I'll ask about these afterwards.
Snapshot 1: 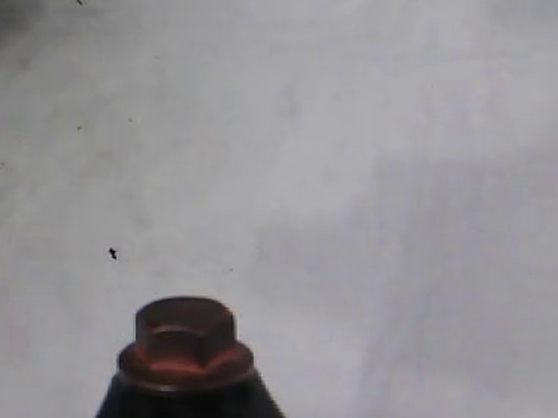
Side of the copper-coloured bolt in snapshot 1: left.
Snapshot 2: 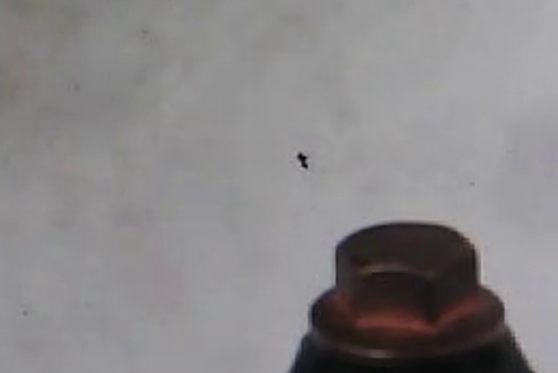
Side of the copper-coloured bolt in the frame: right.
